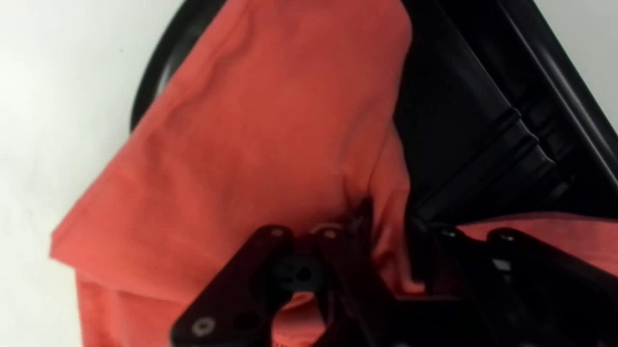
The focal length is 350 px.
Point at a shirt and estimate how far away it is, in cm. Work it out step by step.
Position in the image: (271, 120)
Endpoints: (98, 177), (405, 164)
Size in the image = sqrt((405 - 98)^2 + (177 - 164)^2) = 307 px
Actual size ≈ 12.3 cm
Depth = focal length * actual size / size in the image = 350 * 12.3 / 307 = 14.0 cm
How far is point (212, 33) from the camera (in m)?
0.132
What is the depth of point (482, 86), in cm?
16.5
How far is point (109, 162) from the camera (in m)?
0.140
